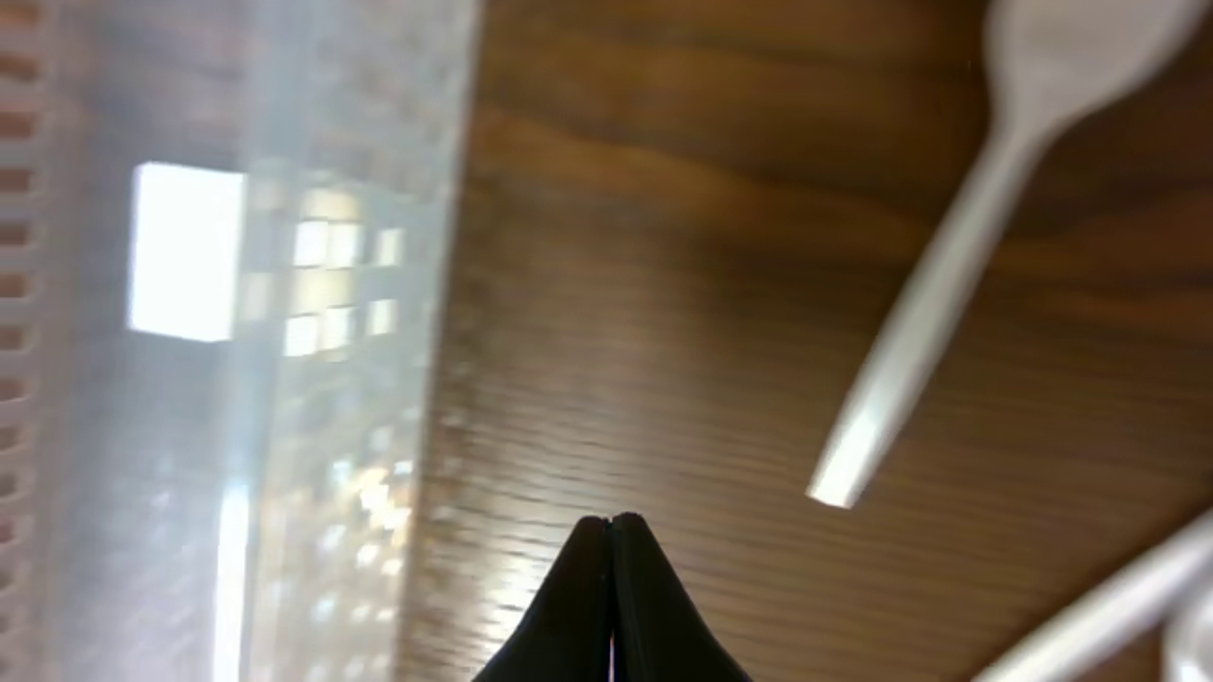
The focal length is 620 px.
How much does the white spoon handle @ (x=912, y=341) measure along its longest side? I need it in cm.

Looks like 10.4cm.

